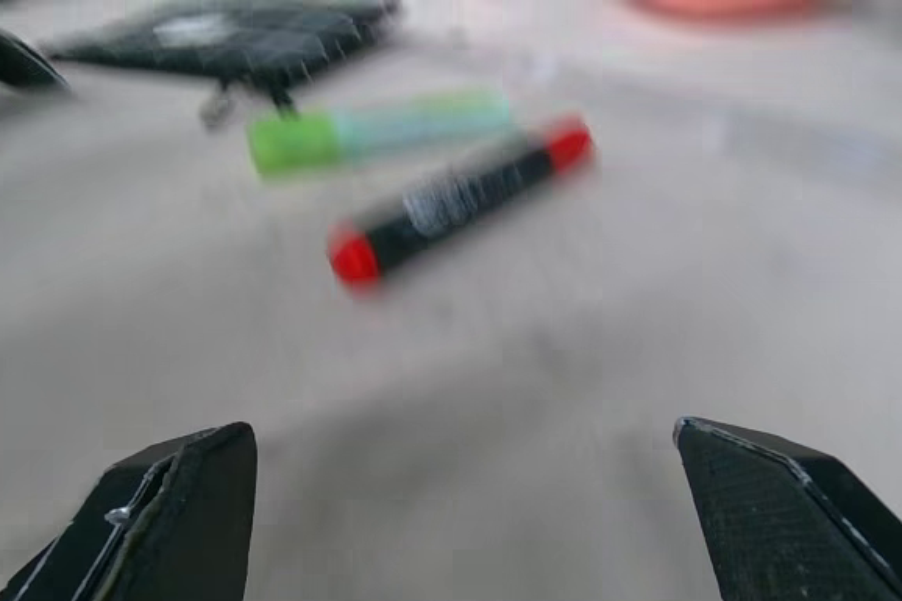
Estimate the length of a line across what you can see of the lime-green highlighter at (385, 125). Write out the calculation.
Real span: about 10.8 cm
Edge pixels: (250, 150), (508, 104)
Span in the image = sqrt((508 - 250)^2 + (150 - 104)^2) = 262 px
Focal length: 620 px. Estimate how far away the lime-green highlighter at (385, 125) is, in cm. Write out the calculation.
Depth = focal length * real span / span in the image = 620 * 10.8 / 262 = 25.6 cm
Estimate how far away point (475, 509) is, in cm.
11.6
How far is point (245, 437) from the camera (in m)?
0.095
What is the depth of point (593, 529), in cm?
11.1
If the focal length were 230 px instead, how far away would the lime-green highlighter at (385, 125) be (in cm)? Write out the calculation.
Depth = focal length * real span / span in the image = 230 * 10.8 / 262 = 9.5 cm
